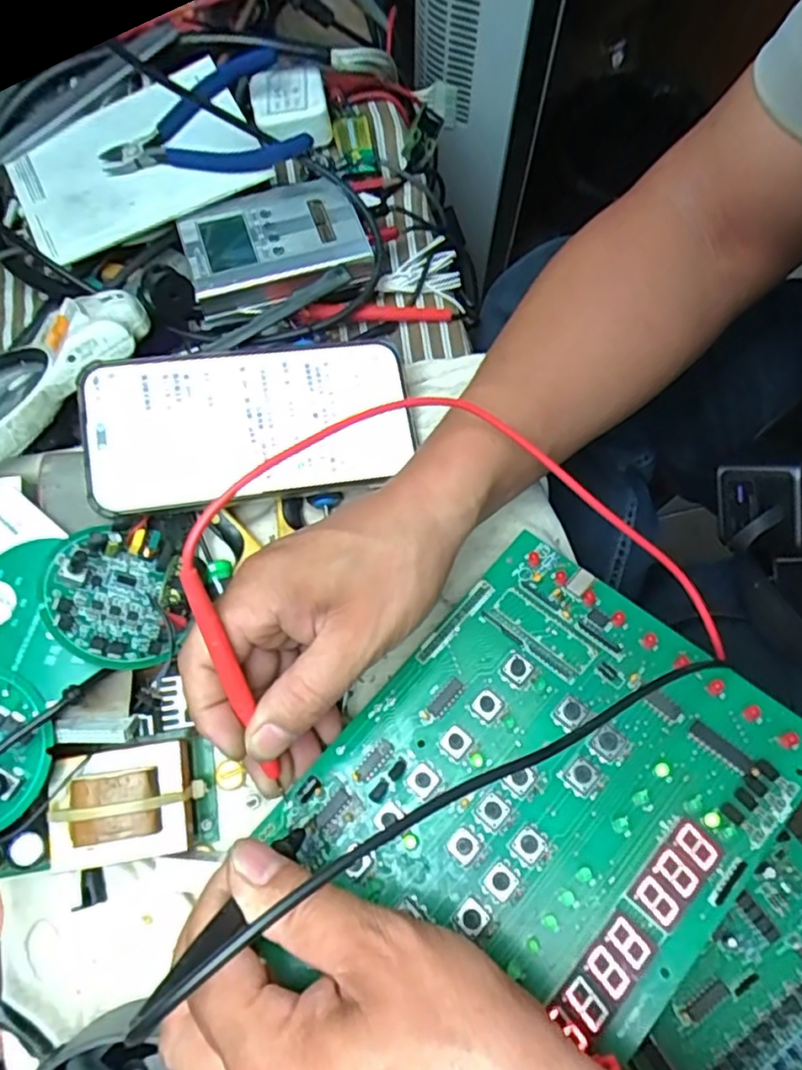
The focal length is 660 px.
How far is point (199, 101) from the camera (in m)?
0.379
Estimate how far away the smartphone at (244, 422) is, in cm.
33.4
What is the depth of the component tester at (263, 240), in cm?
39.4
